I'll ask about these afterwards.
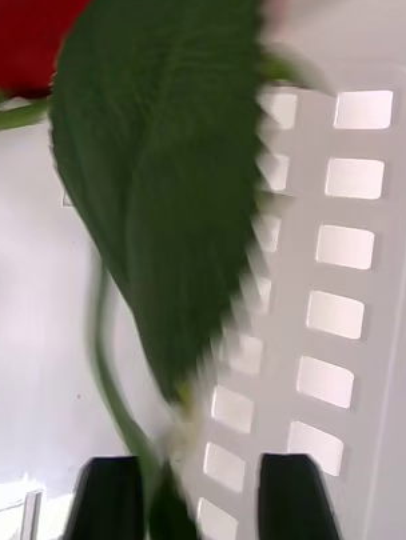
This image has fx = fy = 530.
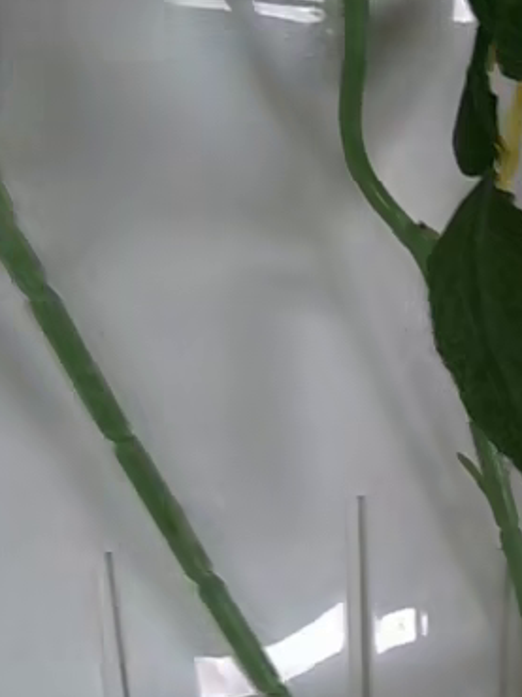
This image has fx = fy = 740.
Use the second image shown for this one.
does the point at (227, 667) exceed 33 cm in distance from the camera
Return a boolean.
False
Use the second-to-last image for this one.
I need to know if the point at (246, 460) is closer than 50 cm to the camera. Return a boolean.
True
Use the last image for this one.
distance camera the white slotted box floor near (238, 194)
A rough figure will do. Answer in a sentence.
The white slotted box floor near (238, 194) has a depth from the camera of 15 cm.
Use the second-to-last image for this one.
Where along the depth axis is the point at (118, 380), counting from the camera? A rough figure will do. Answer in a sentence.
Along the camera's viewing axis, the point at (118, 380) is 21 cm out.
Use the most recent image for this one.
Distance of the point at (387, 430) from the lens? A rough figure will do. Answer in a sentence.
The depth of the point at (387, 430) is 17 cm.
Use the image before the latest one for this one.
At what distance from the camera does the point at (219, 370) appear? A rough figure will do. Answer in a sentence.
Seen from the camera, the point at (219, 370) lies at a depth of 24 cm.
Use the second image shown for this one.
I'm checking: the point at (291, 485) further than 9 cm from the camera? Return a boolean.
True
